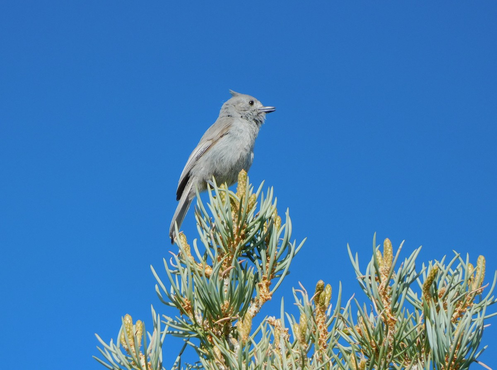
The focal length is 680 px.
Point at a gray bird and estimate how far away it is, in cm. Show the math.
Position in the image: (221, 151)
Endpoints: (169, 234), (256, 100)
Apparent span = √((256 - 169)² + (234 - 100)²) = 160 px
Actual span ≈ 12.9 cm
Distance from the camera = focal length · actual span / apparent span = 680 · 12.9 / 160 = 54.8 cm
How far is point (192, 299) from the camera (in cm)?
29.9
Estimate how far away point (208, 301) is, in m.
0.30
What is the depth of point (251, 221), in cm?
31.7
